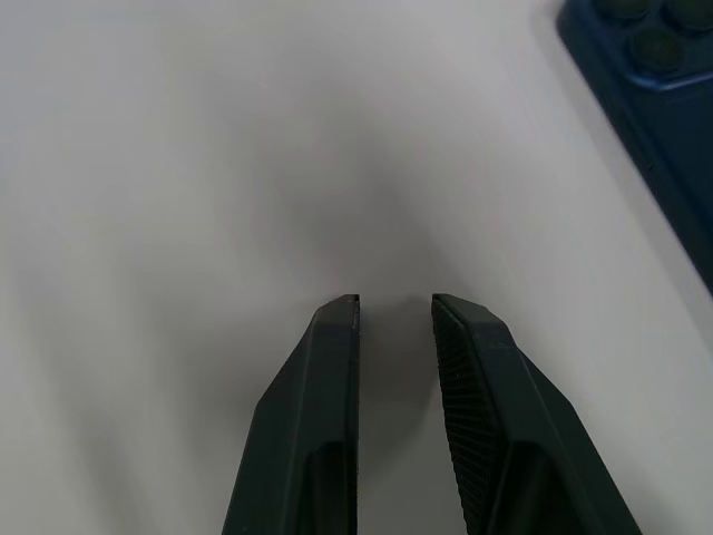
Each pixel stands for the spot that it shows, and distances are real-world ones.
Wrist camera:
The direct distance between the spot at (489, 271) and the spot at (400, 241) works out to 2.2cm.
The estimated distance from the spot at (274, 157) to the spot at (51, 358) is 6.9cm.
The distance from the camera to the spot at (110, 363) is 9.7cm.
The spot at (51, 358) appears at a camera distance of 9.6cm.
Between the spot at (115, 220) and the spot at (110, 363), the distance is 3.4cm.
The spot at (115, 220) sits 10.6cm from the camera.
